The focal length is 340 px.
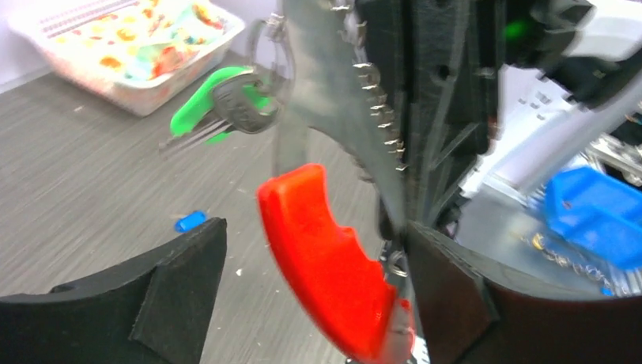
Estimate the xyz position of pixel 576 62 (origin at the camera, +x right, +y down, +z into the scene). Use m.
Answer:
(0.321, -0.151, 0.426)

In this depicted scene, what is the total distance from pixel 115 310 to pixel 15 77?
76.2 centimetres

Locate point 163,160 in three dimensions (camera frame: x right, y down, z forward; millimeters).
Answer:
(-272, -37, 586)

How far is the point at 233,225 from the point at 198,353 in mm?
441

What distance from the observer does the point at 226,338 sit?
1.432 ft

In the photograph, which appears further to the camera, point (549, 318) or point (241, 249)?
point (241, 249)

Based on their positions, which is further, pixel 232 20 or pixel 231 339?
pixel 232 20

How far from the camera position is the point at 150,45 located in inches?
21.80

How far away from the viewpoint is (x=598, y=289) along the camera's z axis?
0.703 meters

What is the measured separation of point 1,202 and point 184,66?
0.334 meters

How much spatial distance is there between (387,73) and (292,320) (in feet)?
1.315

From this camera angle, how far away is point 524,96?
1.555ft

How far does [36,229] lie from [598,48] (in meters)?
0.715

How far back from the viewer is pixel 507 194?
2.719 feet

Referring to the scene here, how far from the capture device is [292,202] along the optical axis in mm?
67

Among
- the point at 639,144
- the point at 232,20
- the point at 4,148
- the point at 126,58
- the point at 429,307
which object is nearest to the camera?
the point at 429,307

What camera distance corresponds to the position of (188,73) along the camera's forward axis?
66.5 centimetres

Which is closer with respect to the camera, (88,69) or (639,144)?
(88,69)

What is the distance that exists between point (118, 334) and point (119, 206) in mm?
509

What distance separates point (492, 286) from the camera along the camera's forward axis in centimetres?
7.5

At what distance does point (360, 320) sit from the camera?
0.092 meters

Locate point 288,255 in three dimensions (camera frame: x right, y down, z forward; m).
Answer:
(-0.007, 0.015, 0.068)

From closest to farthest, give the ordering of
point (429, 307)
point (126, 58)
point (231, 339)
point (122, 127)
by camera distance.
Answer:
point (429, 307) → point (231, 339) → point (122, 127) → point (126, 58)
